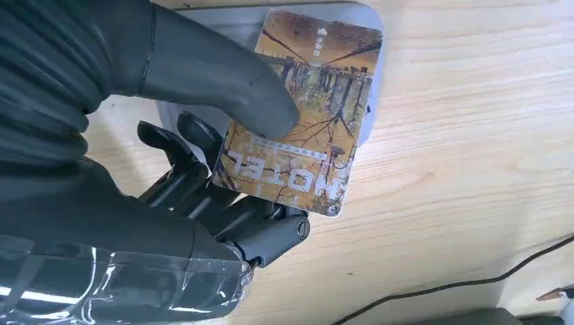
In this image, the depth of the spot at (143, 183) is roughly 8.5 in.
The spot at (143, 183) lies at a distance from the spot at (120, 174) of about 0.7 in.
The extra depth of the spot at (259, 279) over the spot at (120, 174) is 2.6 in.
